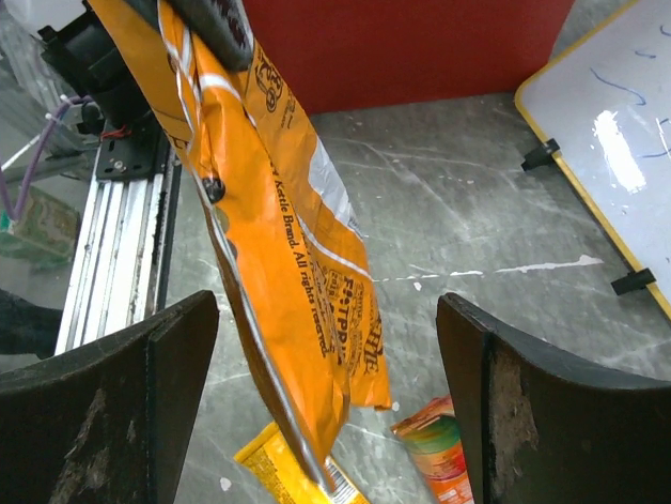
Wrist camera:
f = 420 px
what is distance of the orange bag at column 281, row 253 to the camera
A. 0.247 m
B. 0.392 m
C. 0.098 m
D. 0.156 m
C.
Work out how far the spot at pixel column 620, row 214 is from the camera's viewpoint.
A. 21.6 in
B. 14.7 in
B.
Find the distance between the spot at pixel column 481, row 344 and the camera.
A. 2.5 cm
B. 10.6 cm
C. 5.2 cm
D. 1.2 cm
B.
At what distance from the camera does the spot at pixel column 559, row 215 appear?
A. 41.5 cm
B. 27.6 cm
A.
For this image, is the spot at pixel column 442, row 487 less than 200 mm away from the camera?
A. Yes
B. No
B.
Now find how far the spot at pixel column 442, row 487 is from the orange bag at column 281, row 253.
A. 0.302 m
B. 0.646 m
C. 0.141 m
A.
